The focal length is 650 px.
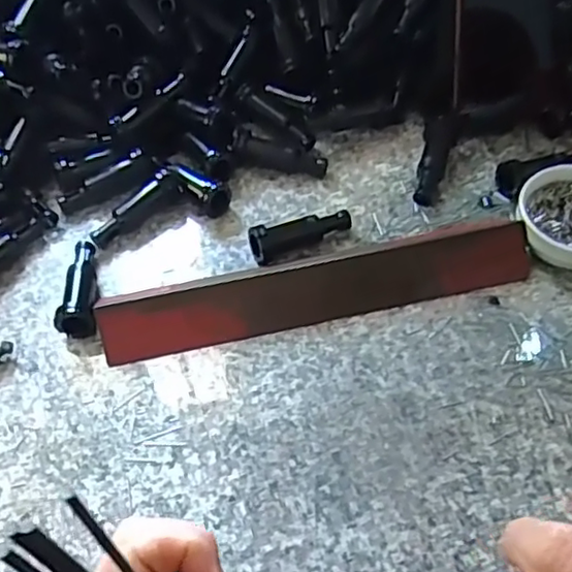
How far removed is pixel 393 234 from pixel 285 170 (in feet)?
0.30

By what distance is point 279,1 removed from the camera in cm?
50.5

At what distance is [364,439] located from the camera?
349 millimetres

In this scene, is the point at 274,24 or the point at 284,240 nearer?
the point at 284,240

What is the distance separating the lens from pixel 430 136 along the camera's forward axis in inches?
18.63

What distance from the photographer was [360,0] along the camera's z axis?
483mm

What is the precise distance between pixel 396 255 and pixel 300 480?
0.505 feet

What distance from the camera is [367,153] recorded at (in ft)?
1.60

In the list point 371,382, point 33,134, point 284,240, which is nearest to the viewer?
point 371,382

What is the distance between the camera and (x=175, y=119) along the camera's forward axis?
47.8 centimetres

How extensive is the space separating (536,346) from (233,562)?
0.21 m

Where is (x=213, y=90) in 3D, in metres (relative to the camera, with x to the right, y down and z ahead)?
(-0.054, -0.142, 0.489)

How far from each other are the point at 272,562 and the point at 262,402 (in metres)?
0.09

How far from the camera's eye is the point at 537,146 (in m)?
0.49

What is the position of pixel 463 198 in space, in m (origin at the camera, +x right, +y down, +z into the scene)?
(0.120, -0.058, 0.454)

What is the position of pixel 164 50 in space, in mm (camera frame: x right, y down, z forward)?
(-89, -171, 490)

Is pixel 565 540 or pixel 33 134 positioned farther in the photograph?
pixel 33 134

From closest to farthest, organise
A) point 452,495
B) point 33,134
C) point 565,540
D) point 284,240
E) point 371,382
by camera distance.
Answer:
point 565,540 < point 452,495 < point 371,382 < point 284,240 < point 33,134

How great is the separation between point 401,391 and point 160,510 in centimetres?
14.7

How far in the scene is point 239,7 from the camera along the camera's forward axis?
0.52 meters

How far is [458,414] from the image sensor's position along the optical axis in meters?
0.36

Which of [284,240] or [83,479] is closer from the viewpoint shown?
[83,479]

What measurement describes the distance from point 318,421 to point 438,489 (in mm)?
72
